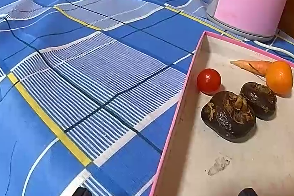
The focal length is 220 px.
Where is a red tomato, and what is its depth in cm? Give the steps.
Pixel: (209, 80)
Edge pixels: (196, 78), (221, 84)
Apparent size = sqrt((221 - 196)^2 + (84 - 78)^2) = 26 px
Physical size: about 2.6 cm
Distance = focal length * physical size / apparent size = 220 * 2.6 / 26 = 22.0 cm
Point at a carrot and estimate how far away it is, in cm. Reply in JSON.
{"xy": [252, 66], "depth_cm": 26.6}
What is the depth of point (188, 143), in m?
0.179
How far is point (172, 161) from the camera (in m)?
0.165
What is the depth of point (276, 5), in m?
0.307
